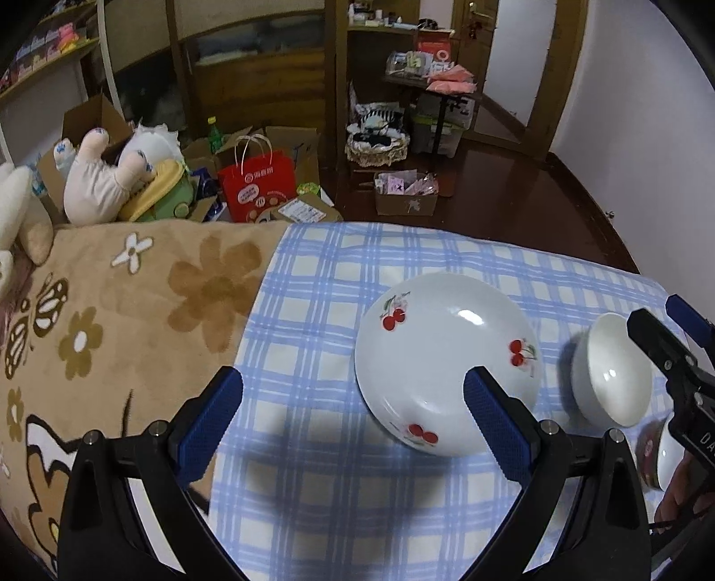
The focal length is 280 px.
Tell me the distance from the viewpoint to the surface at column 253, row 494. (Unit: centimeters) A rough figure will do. 18 centimeters
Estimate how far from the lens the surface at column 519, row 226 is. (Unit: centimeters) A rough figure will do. 111 centimeters
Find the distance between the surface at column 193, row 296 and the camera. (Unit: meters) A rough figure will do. 0.29 meters
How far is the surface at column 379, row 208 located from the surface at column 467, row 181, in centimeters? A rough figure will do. 62 centimeters
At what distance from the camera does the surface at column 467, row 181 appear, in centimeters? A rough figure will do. 127 centimeters
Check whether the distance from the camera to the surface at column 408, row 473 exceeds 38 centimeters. no
